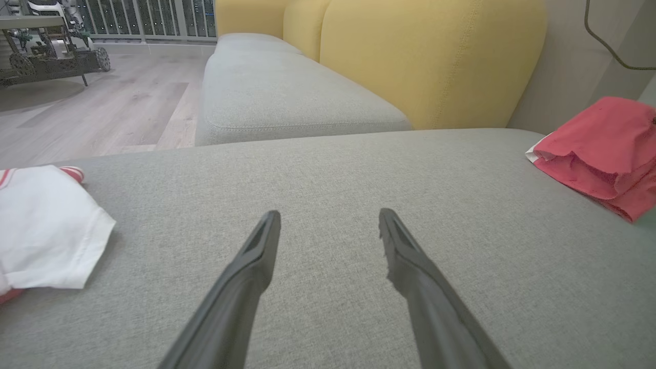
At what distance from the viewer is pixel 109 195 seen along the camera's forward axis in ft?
0.813

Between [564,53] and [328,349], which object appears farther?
[564,53]

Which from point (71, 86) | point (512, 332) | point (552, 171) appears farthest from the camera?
point (71, 86)

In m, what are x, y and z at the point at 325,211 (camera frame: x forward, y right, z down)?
(0.247, -0.001, 0.034)

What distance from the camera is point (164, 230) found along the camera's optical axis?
0.212m

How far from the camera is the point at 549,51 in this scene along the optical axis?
0.641 meters

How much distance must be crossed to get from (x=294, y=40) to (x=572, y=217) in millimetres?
2112

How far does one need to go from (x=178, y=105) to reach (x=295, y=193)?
1.612 m

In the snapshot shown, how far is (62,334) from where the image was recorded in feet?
0.457

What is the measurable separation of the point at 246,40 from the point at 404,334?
199.3 centimetres

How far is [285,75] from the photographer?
834 mm

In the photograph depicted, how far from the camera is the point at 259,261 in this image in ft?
0.257

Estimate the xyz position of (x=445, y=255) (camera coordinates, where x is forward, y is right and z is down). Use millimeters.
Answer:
(214, 102, 68)

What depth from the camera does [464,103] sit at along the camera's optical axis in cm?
66.2

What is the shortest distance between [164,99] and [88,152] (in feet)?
2.402

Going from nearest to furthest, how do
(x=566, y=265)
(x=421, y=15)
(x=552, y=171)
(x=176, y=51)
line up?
(x=566, y=265), (x=552, y=171), (x=421, y=15), (x=176, y=51)

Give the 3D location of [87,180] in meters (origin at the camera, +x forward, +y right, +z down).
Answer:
(0.268, -0.264, 0.005)

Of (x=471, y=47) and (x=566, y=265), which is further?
(x=471, y=47)

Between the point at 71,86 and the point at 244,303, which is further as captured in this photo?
the point at 71,86

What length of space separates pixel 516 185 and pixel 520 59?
1.675 feet

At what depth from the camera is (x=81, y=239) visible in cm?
17.7

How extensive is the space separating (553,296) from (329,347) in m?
0.187

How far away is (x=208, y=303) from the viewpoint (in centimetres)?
6.3
